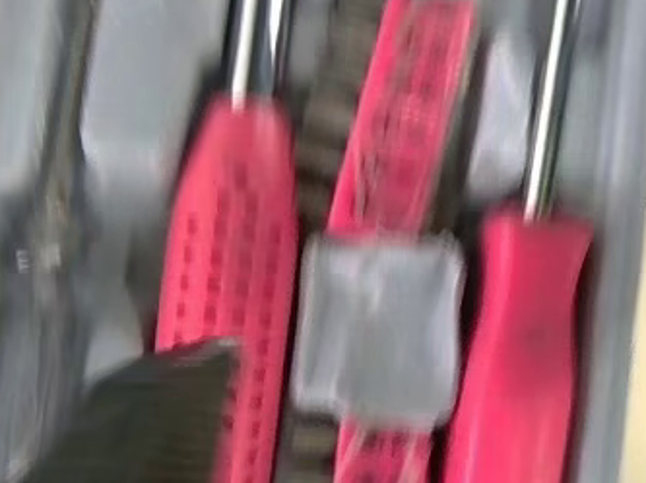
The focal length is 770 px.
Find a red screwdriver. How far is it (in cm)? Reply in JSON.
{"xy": [505, 464], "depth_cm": 12.9}
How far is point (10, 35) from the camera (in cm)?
12.1
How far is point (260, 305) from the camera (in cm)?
12.7
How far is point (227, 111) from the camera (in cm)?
12.7
